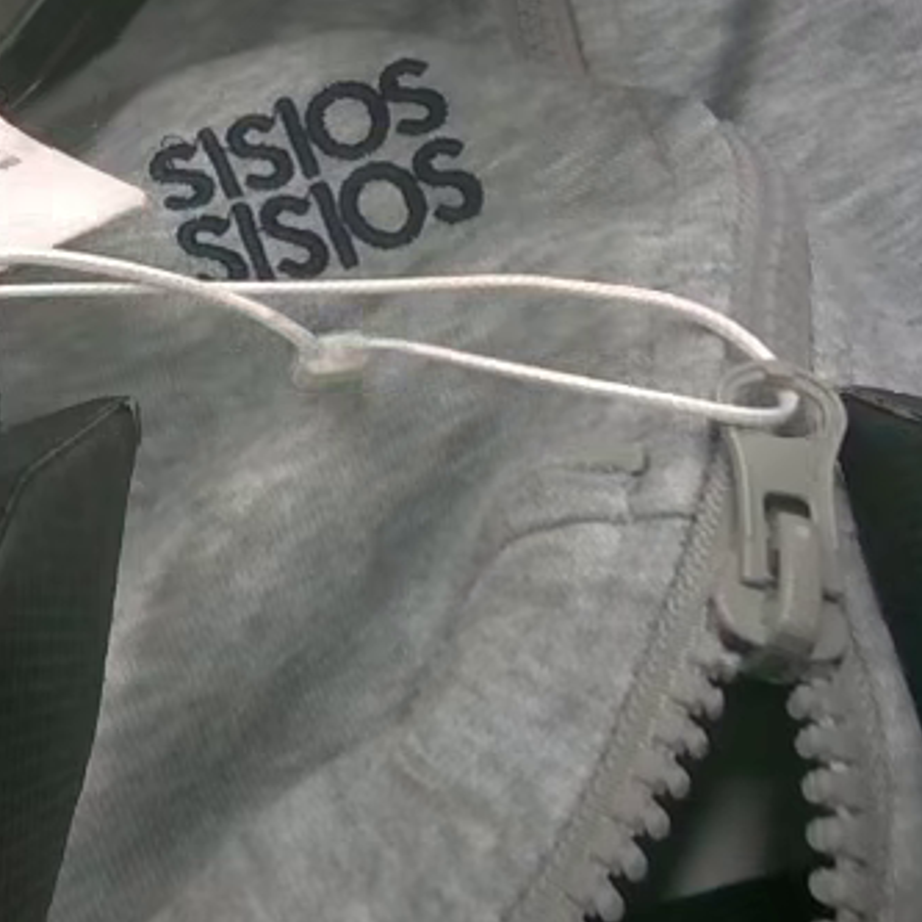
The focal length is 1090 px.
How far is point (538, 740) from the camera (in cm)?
8.8
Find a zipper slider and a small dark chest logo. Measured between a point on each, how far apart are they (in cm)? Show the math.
Zipper slider: at (779, 599), depth ≈ 8.7 cm
Small dark chest logo: at (317, 184), depth ≈ 14.0 cm
Offset across the image ≈ 5.7 cm
Depth offset = 14.0 − 8.7 = 5.3 cm
Straight-line distance = √(offset across the image² + depth offset²) = √(5.7² + 5.3²) = 7.8 cm
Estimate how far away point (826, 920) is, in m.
0.082
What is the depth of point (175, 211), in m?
0.140
